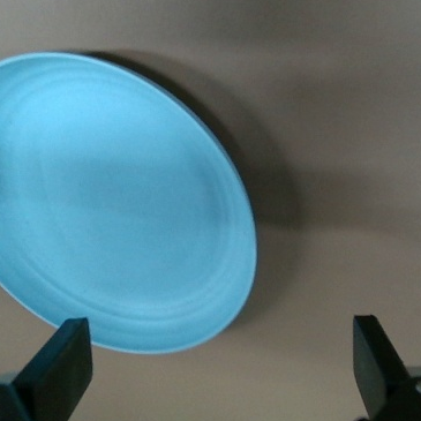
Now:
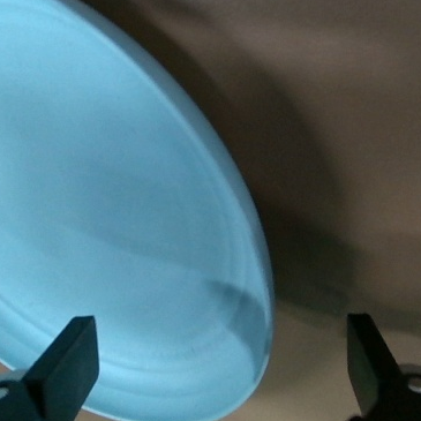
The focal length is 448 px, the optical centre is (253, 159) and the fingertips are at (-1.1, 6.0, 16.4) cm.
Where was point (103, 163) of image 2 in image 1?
[135, 166]
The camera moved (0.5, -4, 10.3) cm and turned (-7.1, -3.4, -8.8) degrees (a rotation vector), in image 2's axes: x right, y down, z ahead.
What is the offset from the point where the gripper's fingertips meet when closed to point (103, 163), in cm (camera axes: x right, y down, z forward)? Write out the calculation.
Same point in image 1: (135, 166)
Lens distortion: small
With the camera's turn undone = (135, 166) rotated by (7.1, 3.4, 8.8) degrees = (167, 95)
Shift in y = 95 - 163 = -68 px
Pixels from centre = 95 - 159 = -64 px
Depth = (focal length · move down - pixels from centre · move ahead) / shift = (448 · (-4) - (-64) · 10.3) / (-68) = (-1792 - (-659.2)) / (-68) = -1132.8 / (-68) = 16.7 cm
Right of the camera = (x - centre x) · depth / focal length = (103 - 253) · 16.7 / 448 = -5.6 cm
Down from the camera = (y - centre y) · depth / focal length = (163 - 159) · 16.7 / 448 = 0.1 cm
Offset = (right, down, depth) - fingertips = (-5.6, 0.1, 16.7) - (-1.1, 6.0, 16.4) = (-4.5, -5.9, 0.3) cm
Is that point where the fingertips would close? no
